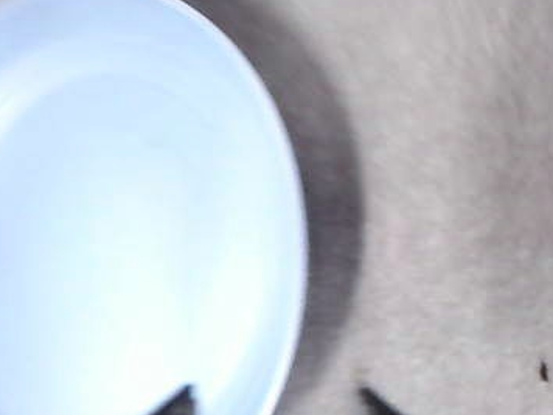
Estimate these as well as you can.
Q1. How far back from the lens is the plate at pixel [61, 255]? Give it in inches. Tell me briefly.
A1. It's about 10.5 in away.

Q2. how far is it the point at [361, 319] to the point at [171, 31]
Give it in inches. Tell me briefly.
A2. They're about 4.5 in apart.

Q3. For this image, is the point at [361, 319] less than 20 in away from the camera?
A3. yes

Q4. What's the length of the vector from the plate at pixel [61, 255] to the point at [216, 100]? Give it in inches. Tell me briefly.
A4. My estimate is 3.4 in.

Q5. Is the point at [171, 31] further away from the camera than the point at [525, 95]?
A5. yes

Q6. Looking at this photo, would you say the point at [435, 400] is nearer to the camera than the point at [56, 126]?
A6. yes

